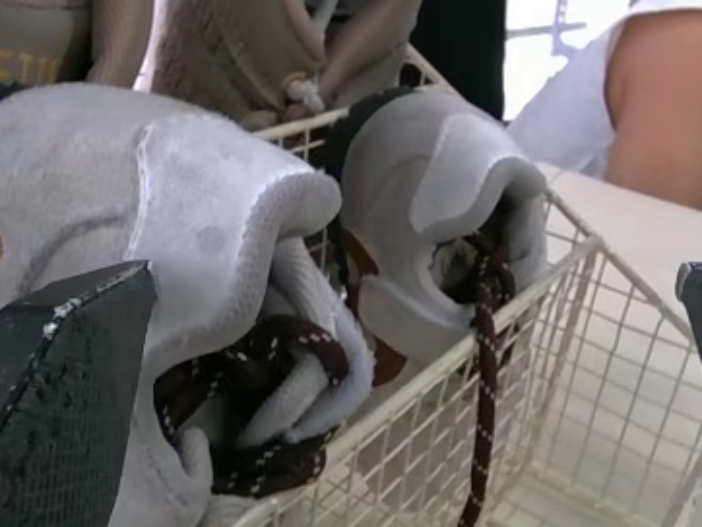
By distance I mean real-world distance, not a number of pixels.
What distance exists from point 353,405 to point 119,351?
0.063 metres

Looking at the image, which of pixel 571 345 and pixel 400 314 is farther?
pixel 571 345

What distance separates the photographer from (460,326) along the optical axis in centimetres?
21.6

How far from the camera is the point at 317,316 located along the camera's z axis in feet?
0.461

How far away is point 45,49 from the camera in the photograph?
15.4cm

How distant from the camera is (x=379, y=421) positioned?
6.75 inches

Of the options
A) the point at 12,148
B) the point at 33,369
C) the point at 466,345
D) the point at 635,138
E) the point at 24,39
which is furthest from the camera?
the point at 635,138

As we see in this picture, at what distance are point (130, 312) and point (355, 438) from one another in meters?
0.083

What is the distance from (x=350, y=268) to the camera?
22.9cm

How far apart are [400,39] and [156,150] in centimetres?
15.6

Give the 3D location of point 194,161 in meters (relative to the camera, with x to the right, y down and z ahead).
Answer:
(-0.023, -0.015, 0.111)

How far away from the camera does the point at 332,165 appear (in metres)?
0.236

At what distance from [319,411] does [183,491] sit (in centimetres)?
3.0

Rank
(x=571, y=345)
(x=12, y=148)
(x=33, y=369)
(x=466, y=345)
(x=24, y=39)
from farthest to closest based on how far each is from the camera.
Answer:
(x=571, y=345), (x=466, y=345), (x=24, y=39), (x=12, y=148), (x=33, y=369)

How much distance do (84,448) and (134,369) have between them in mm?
18

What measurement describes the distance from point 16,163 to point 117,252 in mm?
21

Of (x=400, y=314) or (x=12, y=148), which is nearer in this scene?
(x=12, y=148)

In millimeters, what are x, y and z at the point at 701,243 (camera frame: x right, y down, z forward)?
(304, -18, 656)

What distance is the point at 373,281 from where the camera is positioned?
0.717 ft

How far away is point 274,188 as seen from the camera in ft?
0.363

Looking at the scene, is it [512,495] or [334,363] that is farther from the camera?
[512,495]

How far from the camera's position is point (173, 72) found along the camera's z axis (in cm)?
21.8

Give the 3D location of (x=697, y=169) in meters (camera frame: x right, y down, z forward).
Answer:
(0.367, -0.100, 0.798)
